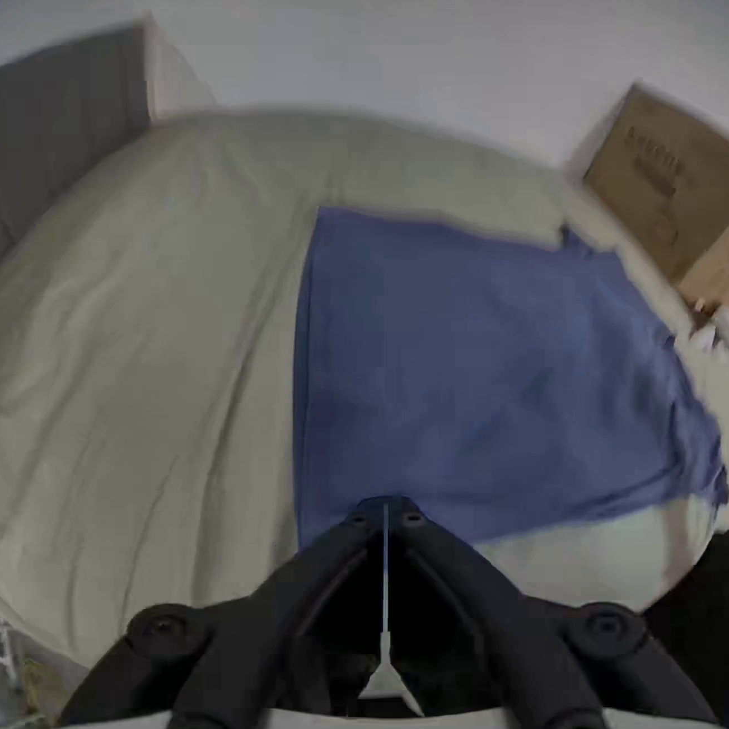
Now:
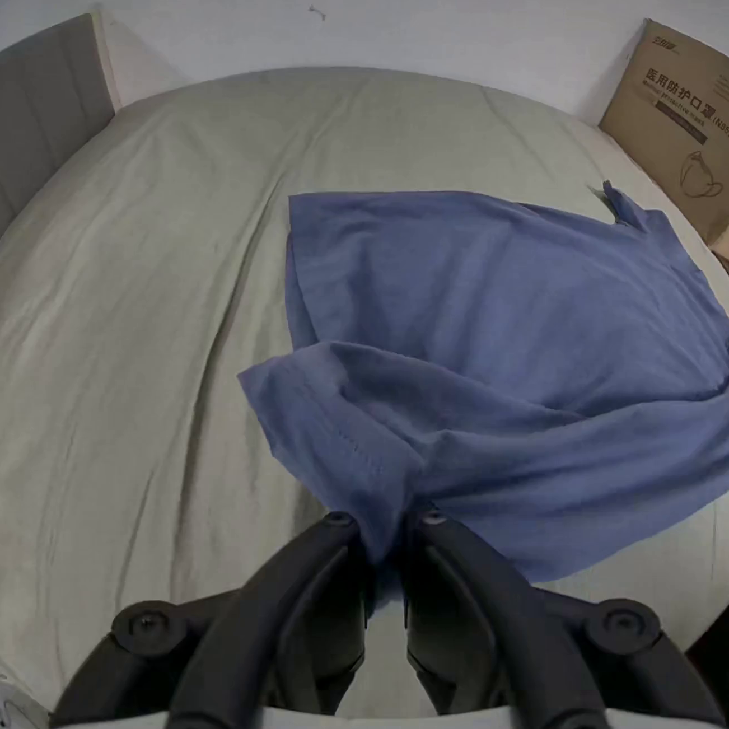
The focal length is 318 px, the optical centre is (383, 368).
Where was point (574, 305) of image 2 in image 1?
[524, 325]
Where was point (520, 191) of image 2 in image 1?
[495, 237]
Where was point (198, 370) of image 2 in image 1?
[246, 342]
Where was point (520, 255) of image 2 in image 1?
[486, 286]
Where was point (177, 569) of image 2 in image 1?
[214, 483]
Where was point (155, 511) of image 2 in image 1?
[202, 439]
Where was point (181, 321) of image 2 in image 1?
[232, 307]
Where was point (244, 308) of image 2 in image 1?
[282, 304]
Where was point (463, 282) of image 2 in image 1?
[441, 302]
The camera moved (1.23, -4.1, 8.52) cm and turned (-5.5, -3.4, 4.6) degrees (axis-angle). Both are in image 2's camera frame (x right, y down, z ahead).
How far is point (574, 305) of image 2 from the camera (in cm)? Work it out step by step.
Match in image 1: (524, 325)
Lens distortion: too large to triangulate
Depth by eye ≈ 24.3 cm
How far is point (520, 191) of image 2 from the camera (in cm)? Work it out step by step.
Match in image 1: (495, 237)
Lens distortion: too large to triangulate
Depth by eye ≈ 33.8 cm
